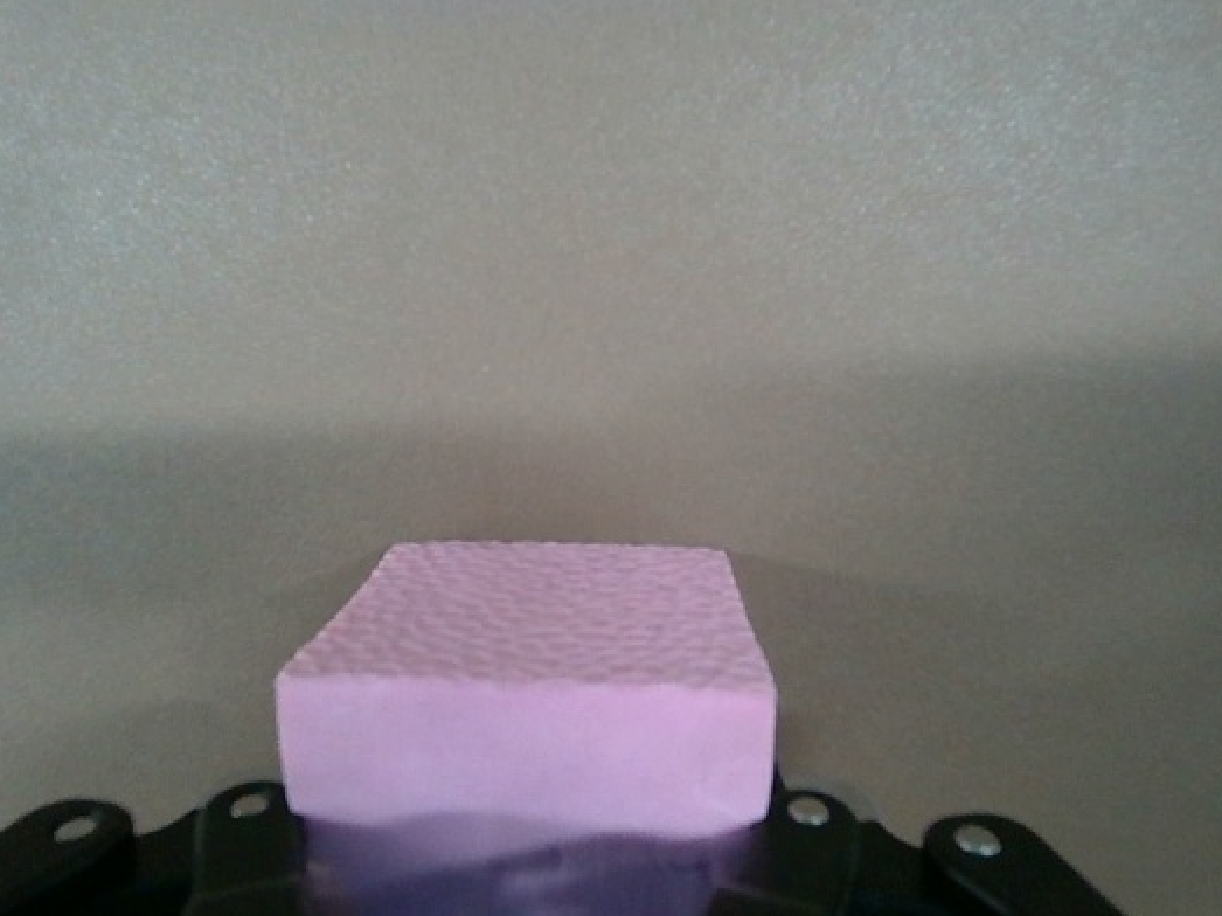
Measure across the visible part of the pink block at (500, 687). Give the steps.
Actual size ≈ 5.8 cm
Opposite edges: (276, 683), (776, 693)
Apparent size = √((776 − 276)² + (693 − 683)²) = 500 px
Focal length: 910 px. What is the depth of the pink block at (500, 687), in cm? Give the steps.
Distance from the camera = focal length × actual size ÷ apparent size = 910 × 5.8 ÷ 500 = 10.6 cm
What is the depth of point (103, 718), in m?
0.166
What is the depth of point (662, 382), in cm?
15.8
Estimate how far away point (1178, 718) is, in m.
0.164
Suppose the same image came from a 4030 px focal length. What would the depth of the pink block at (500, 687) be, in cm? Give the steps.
Distance from the camera = focal length × actual size ÷ apparent size = 4030 × 5.8 ÷ 500 = 46.7 cm
